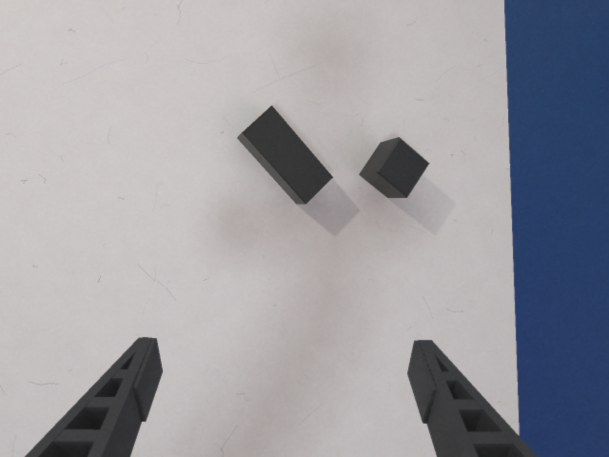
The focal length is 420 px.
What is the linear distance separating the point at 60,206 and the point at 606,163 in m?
2.011

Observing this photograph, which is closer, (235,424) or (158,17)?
(158,17)

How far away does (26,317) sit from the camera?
30.8 centimetres

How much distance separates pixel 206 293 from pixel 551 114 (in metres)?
1.717

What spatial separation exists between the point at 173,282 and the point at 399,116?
0.248 metres

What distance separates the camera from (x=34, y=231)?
12.06 inches

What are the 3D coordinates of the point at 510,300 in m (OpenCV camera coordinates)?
(0.213, 0.074, 0.440)

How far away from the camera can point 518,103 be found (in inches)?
62.38

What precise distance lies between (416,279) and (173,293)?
0.224 metres

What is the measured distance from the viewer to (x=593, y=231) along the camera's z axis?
1732 mm

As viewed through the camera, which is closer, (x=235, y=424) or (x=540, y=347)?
(x=235, y=424)

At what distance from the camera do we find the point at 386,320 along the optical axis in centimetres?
39.9

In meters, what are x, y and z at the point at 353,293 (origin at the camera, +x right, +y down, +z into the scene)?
(0.045, 0.060, 0.387)

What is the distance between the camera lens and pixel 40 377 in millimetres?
313

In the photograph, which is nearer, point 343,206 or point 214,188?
point 214,188

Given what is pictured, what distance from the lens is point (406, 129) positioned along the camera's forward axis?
39.3cm

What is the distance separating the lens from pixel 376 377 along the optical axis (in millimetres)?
399

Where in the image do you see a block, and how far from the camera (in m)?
(284, 156), 0.329 m
